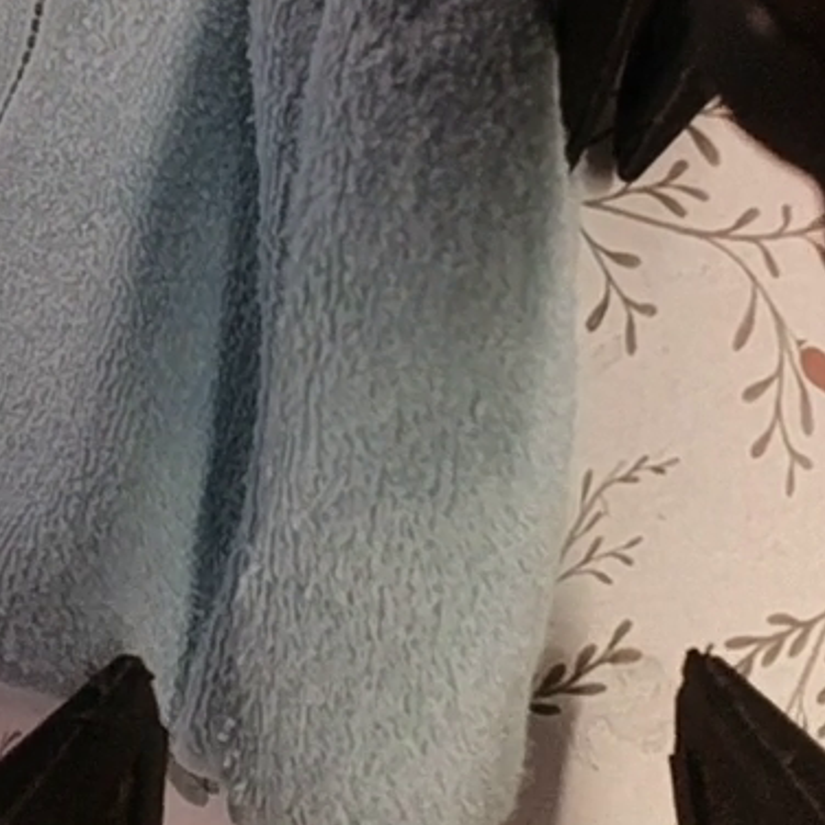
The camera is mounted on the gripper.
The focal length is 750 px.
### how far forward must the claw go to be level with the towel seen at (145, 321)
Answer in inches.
1.9 in.

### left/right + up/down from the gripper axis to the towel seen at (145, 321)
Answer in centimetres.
Left 4.7 cm, up 3.4 cm.

